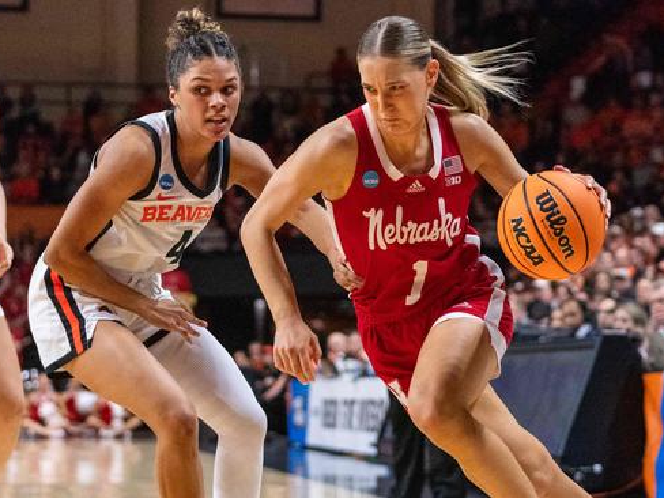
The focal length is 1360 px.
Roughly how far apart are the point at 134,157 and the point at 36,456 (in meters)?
8.57

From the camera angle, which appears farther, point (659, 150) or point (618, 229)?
point (659, 150)

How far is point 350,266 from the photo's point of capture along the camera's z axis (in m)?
4.52

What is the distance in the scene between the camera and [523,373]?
8.13 metres

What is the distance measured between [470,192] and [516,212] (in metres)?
0.18

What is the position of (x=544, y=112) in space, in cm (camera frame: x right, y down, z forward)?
(318, -204, 2036)

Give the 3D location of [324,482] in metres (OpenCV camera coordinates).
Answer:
(-0.05, 1.61, 9.37)

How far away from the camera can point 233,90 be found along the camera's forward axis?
4.46 meters

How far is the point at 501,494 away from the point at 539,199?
95 cm

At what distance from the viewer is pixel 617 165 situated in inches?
667

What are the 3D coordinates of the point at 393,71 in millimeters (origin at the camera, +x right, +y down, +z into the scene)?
(189, -543, 4166)

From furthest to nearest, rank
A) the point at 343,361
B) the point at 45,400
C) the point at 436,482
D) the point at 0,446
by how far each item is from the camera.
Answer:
the point at 45,400 > the point at 343,361 > the point at 436,482 > the point at 0,446

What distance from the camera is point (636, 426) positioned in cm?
762

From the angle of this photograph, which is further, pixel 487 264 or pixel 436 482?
pixel 436 482

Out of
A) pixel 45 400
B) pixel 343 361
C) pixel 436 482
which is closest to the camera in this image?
pixel 436 482

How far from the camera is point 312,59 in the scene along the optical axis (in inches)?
867

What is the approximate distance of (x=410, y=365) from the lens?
451 centimetres

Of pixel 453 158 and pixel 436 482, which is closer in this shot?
pixel 453 158

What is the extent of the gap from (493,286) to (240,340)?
14784 mm

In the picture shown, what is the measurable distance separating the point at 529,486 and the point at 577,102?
15.7 metres

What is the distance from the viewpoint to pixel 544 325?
10462 millimetres

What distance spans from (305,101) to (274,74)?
2.90 feet

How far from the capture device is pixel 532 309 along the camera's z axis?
11.4 metres
